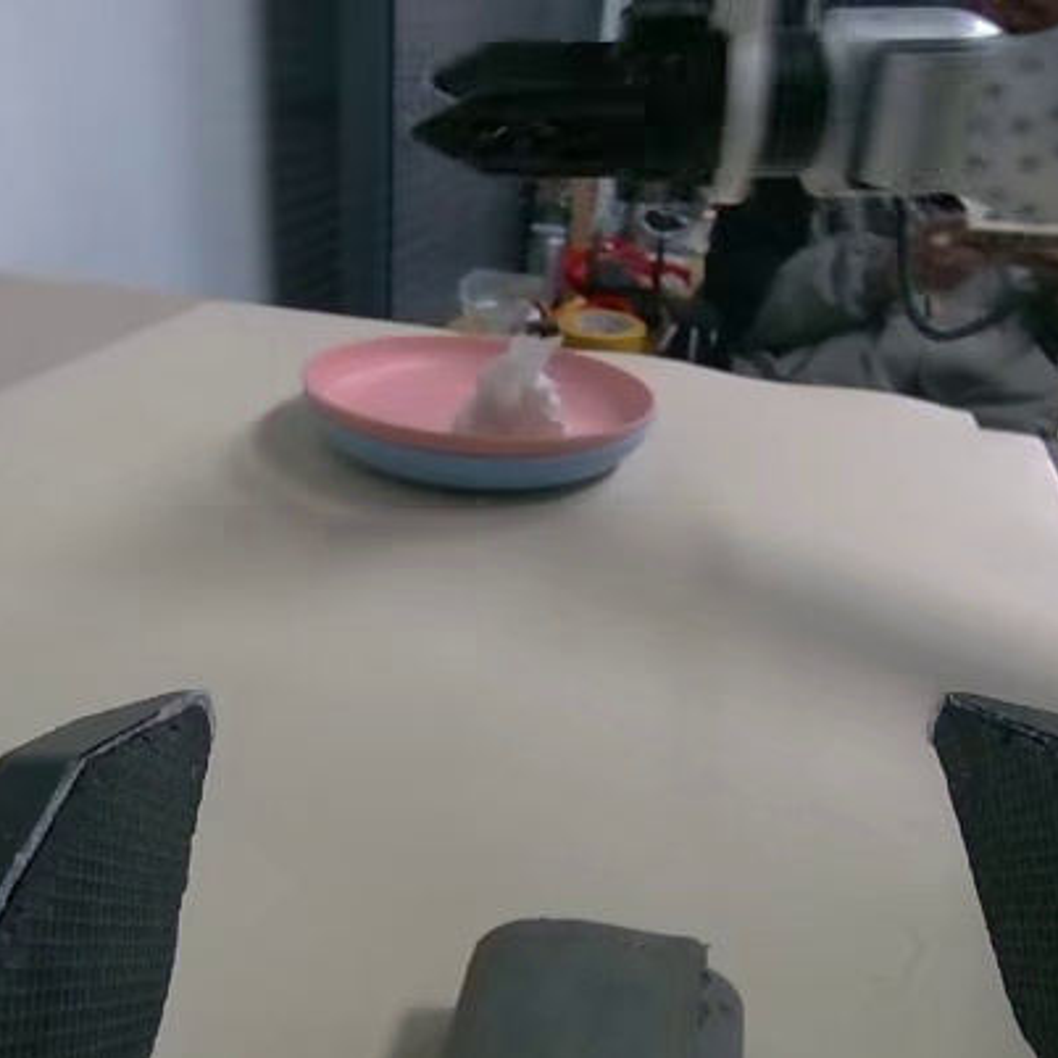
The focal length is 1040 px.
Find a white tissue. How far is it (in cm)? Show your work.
Position in the image: (514, 406)
Opposite edges: (509, 346), (509, 435)
Size in the image = 435 - 346 = 89 px
True size ≈ 4.3 cm
Depth = focal length · true size / size in the image = 1040 · 4.3 / 89 = 50.2 cm
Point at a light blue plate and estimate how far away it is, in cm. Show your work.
Position in the image: (419, 467)
Opposite edges: (342, 453), (621, 460)
Size in the image = √((621 - 342)² + (460 - 453)²) = 279 px
True size ≈ 14.1 cm
Depth = focal length · true size / size in the image = 1040 · 14.1 / 279 = 52.6 cm
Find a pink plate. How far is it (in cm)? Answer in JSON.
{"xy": [390, 388], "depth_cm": 61.0}
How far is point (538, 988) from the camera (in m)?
0.210
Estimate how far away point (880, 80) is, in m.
0.351
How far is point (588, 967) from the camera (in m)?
0.214
